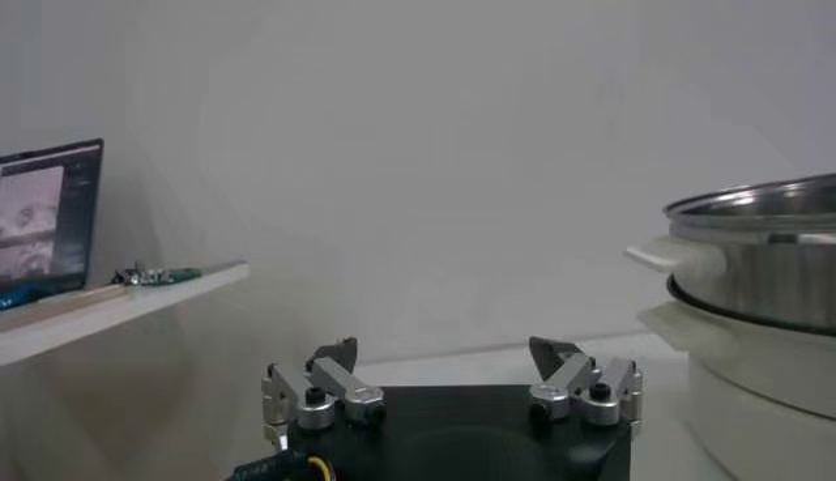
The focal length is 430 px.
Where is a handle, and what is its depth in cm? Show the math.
Position in the image: (669, 254)
Opposite edges: (627, 249), (725, 261)
Apparent size = √((725 - 627)² + (261 - 249)²) = 99 px
True size ≈ 7.7 cm
Distance from the camera = focal length · true size / apparent size = 430 · 7.7 / 99 = 33.4 cm
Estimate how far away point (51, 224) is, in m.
0.675
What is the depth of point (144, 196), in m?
0.770
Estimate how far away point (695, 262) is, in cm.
31.1
